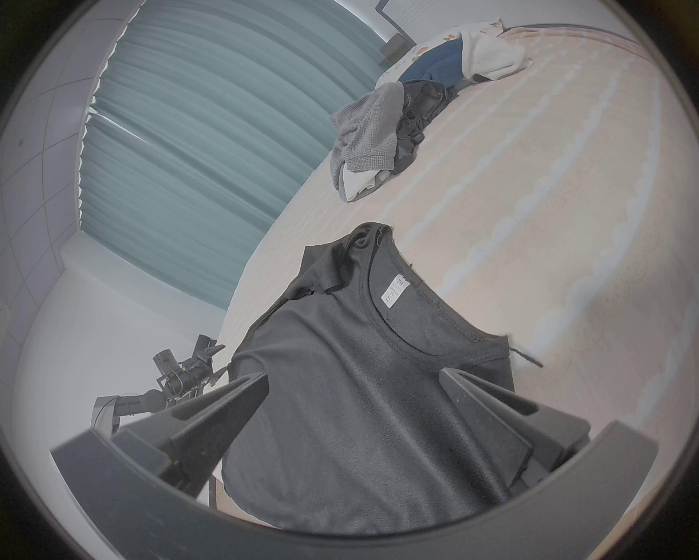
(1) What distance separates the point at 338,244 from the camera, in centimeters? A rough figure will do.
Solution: roughly 25 centimeters
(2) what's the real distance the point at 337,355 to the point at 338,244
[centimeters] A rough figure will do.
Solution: roughly 14 centimeters
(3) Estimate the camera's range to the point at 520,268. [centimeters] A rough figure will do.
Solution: roughly 10 centimeters
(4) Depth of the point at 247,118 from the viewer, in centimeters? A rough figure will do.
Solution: roughly 100 centimeters
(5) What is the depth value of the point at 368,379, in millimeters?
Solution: roughly 151 millimeters
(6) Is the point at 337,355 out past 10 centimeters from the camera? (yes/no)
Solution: yes
